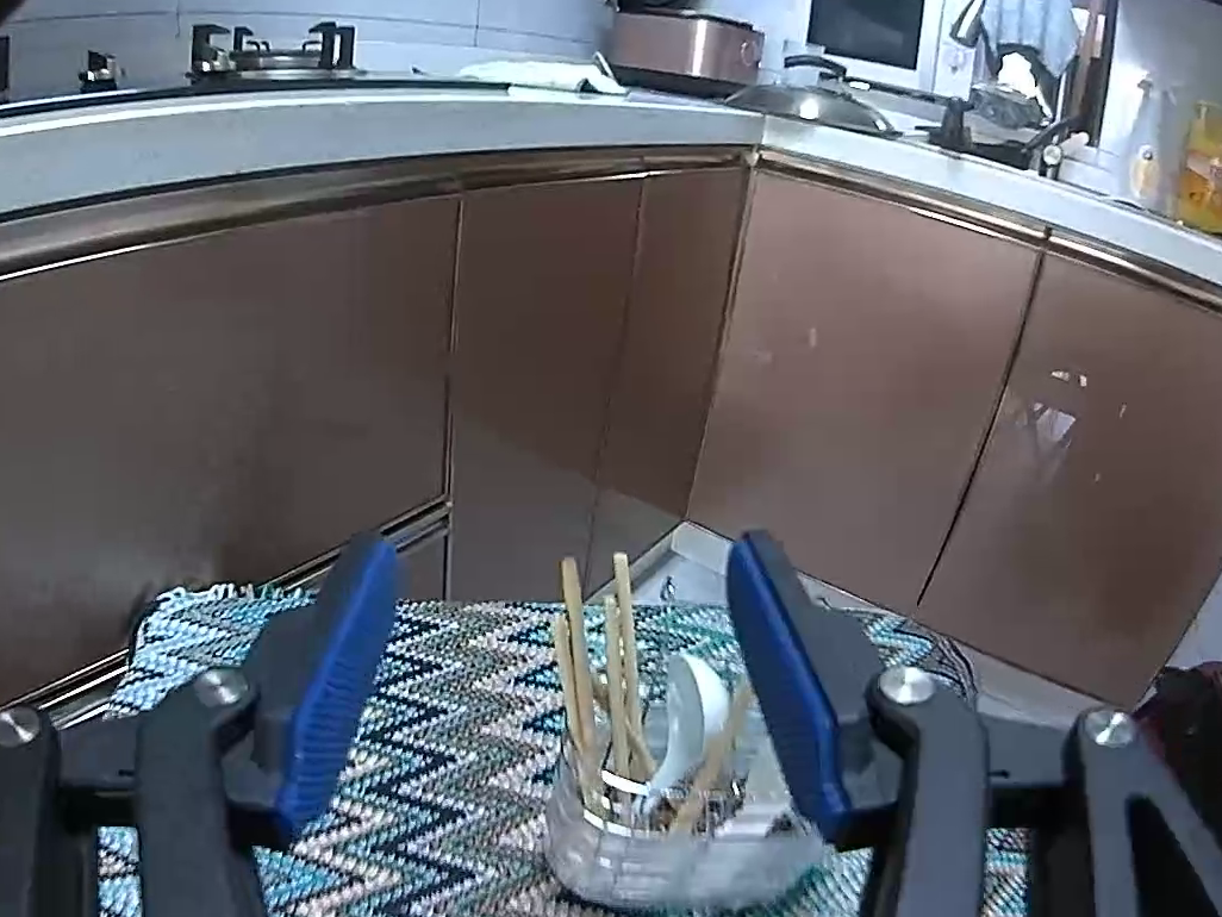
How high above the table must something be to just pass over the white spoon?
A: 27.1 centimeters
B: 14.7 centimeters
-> B
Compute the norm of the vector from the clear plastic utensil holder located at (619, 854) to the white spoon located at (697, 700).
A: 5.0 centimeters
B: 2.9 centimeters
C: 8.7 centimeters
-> C
